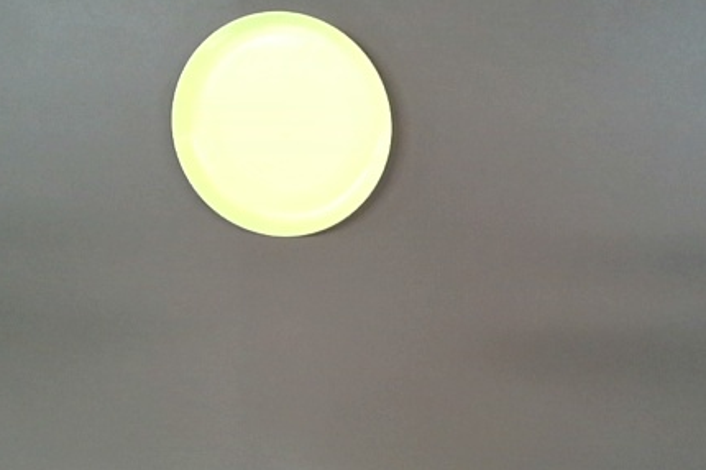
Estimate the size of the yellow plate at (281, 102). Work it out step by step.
Real size ≈ 18.5 cm
Edges: (281, 12), (281, 235)
Size in pixels = 235 − 12 = 223 px
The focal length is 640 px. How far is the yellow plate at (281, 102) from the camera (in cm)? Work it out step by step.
Depth = focal length × real size ÷ size in pixels = 640 × 18.5 ÷ 223 = 53.1 cm
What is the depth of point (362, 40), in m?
0.529
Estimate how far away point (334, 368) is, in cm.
60.0
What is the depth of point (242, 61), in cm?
53.0
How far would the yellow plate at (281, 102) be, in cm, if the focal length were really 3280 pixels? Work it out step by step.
Depth = focal length × real size ÷ size in pixels = 3280 × 18.5 ÷ 223 = 272.1 cm
